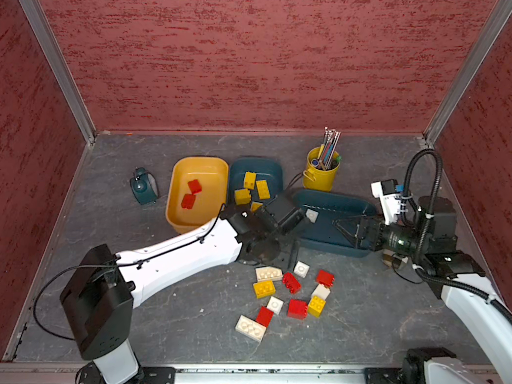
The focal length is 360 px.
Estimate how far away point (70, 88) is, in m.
1.108
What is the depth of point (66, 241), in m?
0.979
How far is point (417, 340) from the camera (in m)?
0.822
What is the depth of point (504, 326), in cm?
48.5
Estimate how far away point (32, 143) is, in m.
0.955
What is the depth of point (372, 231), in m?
0.710
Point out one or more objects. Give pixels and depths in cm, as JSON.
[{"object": "yellow lego", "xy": [265, 288], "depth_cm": 88.9}, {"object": "yellow pen cup", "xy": [320, 174], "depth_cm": 101.9}, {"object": "small teal bottle", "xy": [144, 184], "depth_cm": 100.6}, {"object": "red lego", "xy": [264, 316], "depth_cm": 84.2}, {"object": "small white lego", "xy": [274, 304], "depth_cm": 86.3}, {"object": "pens in cup", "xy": [332, 138], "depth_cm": 101.0}]
